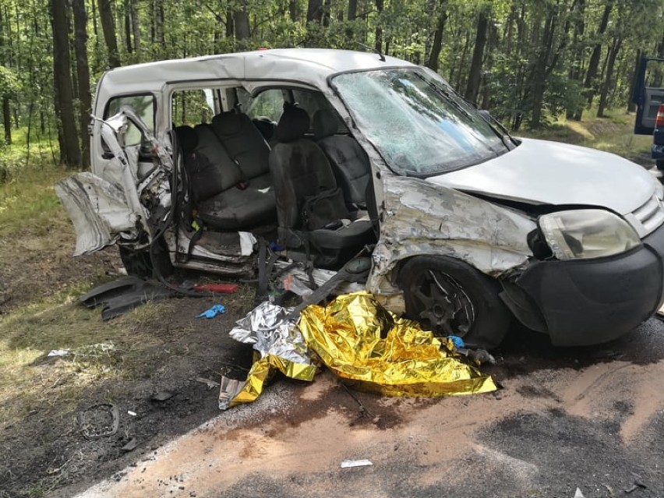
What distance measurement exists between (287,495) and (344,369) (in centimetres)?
103

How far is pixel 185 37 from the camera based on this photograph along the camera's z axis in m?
15.3

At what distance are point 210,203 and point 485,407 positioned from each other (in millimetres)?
3471

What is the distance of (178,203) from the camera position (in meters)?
5.29

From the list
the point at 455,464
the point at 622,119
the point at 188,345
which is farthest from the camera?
the point at 622,119

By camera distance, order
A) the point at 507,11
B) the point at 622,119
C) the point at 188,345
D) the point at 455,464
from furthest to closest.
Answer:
the point at 622,119 → the point at 507,11 → the point at 188,345 → the point at 455,464

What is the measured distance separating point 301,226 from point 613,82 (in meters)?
36.4

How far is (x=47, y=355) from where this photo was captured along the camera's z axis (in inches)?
167

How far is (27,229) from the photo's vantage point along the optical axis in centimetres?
792

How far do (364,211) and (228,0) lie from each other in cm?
773

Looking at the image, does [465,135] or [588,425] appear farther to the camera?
[465,135]

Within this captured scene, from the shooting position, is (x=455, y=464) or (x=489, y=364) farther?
(x=489, y=364)

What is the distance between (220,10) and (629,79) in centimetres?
2868

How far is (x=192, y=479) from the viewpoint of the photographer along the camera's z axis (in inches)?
111

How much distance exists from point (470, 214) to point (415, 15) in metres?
11.4

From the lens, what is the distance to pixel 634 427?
9.97 feet

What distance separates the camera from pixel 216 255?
5.34 meters

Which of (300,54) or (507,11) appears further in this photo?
(507,11)

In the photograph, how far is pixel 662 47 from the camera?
80.7 feet

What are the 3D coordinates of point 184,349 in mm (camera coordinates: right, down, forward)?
(-1143, 778, 4246)

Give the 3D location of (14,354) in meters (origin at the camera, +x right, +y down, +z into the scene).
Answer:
(-2.50, 0.83, 4.32)

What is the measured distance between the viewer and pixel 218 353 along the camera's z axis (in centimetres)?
418

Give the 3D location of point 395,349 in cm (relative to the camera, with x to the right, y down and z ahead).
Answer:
(44, 69, 377)
